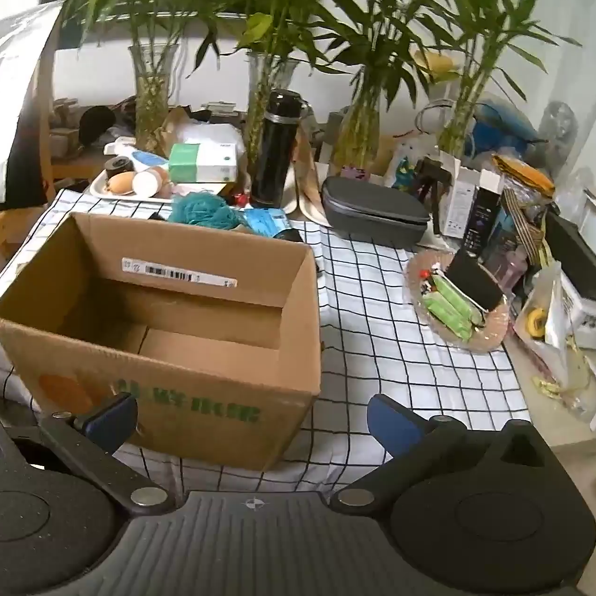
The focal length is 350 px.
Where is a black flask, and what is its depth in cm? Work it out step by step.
Pixel: (275, 149)
Opposite edges: (259, 146), (293, 153)
Apparent size = √((293 - 259)² + (153 - 146)²) = 35 px
Physical size ≈ 6.1 cm
Distance = focal length × physical size / apparent size = 350 × 6.1 / 35 = 61.0 cm
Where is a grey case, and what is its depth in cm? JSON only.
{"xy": [372, 215], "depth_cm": 59.4}
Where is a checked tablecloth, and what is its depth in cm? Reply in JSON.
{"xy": [381, 342], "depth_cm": 48.5}
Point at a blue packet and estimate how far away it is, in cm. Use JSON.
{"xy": [266, 220], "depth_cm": 62.6}
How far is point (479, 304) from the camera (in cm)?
54.7
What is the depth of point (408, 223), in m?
0.593
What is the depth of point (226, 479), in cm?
34.0
